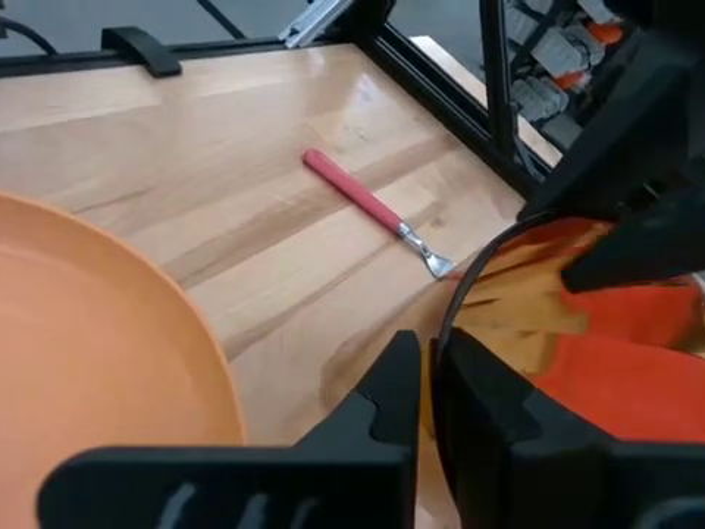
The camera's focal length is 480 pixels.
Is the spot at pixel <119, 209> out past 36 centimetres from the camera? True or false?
False.
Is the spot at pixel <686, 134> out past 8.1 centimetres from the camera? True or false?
True.
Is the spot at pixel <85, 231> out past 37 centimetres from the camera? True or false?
False.
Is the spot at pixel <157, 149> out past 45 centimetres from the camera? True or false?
False.
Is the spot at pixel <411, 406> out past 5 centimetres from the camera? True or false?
True.
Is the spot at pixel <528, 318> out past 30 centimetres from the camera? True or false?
False.
